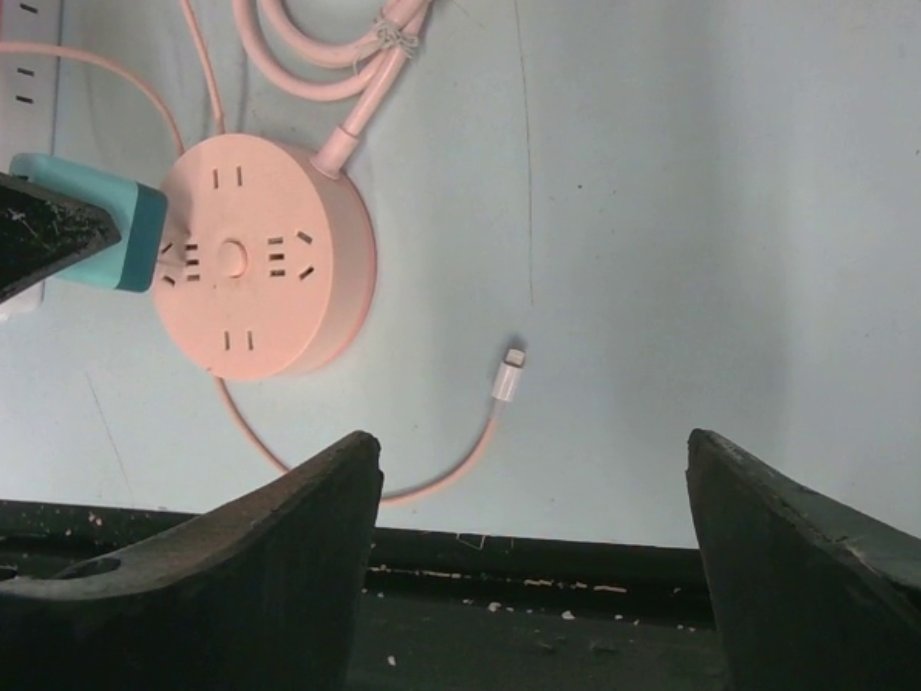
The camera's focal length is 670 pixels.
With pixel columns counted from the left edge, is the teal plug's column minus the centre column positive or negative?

Negative.

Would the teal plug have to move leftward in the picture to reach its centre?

No.

